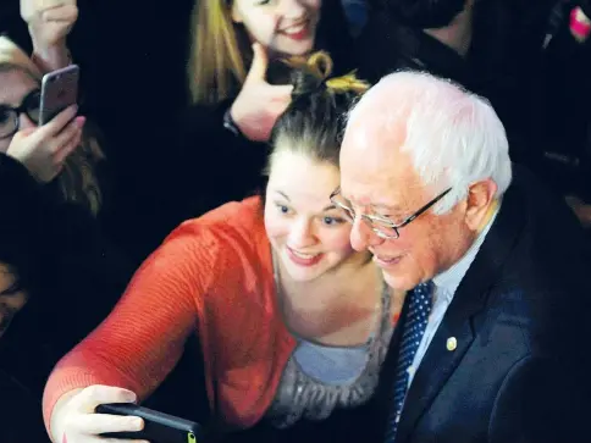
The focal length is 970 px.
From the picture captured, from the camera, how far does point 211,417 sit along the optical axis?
223 cm

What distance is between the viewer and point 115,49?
6.99ft

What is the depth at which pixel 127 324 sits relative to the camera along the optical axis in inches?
83.9

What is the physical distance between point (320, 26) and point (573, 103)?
60 centimetres

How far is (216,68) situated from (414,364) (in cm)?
80

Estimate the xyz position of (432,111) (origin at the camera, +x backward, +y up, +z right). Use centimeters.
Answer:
(-200, 23, 28)

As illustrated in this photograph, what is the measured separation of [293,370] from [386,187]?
0.51m

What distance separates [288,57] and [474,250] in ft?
1.95

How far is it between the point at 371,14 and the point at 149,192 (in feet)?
2.09

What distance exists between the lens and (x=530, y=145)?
219cm

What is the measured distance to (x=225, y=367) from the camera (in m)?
2.23

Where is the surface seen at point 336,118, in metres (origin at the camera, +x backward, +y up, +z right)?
(-2.11, 0.22, 0.09)

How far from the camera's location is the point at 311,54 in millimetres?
2178

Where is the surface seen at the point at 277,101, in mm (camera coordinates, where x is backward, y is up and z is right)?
(-2170, 268, -40)

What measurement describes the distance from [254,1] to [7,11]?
538 mm

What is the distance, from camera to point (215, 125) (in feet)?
7.14

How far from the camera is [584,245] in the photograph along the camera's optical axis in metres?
2.14

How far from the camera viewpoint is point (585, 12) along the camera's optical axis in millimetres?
2171
